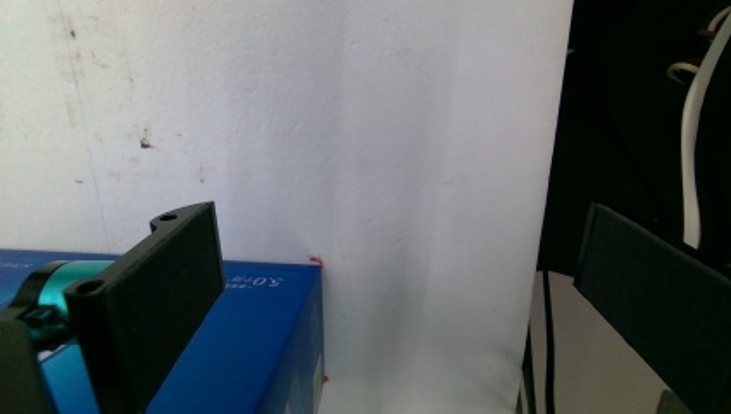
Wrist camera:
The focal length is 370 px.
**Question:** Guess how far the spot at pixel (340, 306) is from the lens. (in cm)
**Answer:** 26.0

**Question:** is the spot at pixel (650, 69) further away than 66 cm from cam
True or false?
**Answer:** false

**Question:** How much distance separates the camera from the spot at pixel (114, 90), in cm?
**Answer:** 23.4

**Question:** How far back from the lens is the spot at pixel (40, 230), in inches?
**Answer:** 10.4

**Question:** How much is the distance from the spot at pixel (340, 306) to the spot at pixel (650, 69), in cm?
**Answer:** 30.2

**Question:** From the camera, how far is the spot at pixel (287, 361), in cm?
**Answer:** 17.1

